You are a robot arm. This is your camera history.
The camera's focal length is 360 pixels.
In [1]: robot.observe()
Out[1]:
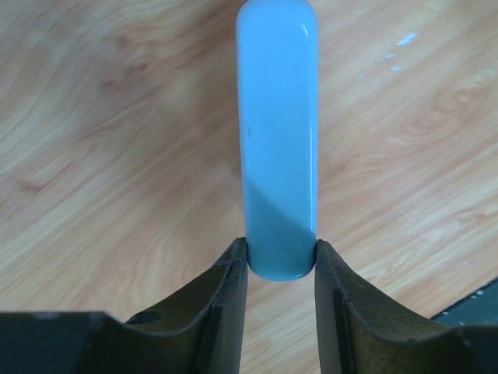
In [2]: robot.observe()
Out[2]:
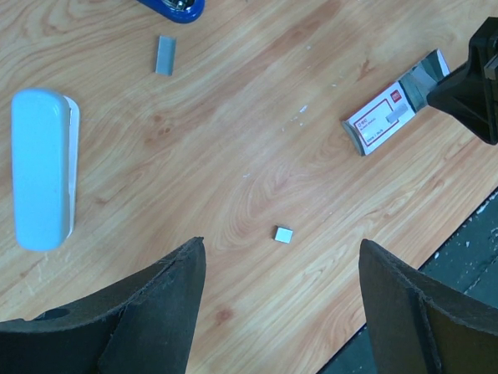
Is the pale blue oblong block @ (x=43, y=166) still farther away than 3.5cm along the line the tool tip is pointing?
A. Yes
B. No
A
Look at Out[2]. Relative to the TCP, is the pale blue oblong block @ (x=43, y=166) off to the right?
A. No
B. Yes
A
